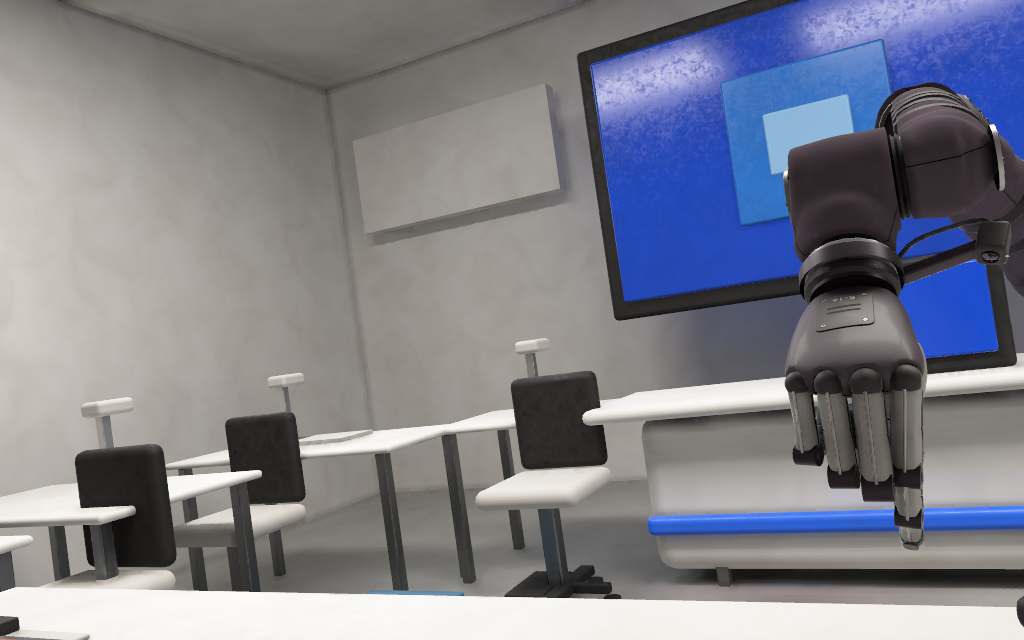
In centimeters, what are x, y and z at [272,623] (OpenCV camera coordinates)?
(-31.4, 39.8, 104.0)

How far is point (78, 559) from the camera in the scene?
166.46 inches

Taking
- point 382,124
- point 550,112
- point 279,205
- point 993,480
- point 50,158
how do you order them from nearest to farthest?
point 993,480 → point 50,158 → point 550,112 → point 279,205 → point 382,124

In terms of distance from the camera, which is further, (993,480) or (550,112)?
(550,112)

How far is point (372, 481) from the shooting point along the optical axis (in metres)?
6.52

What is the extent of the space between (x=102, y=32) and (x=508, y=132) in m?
2.65

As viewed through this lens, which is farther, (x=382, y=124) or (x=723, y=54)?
(x=382, y=124)

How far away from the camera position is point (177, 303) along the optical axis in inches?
198.02

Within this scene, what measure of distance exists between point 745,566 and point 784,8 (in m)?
2.94

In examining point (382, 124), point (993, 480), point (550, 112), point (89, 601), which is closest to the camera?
point (89, 601)

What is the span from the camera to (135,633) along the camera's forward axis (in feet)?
3.55

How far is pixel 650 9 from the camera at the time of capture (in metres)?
5.42

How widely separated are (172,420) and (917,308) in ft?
13.56

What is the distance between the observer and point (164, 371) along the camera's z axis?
4.87 metres

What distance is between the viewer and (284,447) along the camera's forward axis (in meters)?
3.46

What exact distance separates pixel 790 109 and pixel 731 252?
32.21 inches

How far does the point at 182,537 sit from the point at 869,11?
13.501 ft

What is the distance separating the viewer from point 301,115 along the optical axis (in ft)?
20.87

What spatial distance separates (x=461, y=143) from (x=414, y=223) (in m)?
0.73

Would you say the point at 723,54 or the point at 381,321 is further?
the point at 381,321

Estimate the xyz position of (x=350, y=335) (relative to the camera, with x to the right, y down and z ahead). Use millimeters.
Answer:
(-1327, 127, 6526)

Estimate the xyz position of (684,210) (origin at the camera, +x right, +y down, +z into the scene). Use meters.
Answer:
(0.991, -0.629, 4.561)

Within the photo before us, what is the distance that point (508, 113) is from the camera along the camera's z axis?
5708 mm
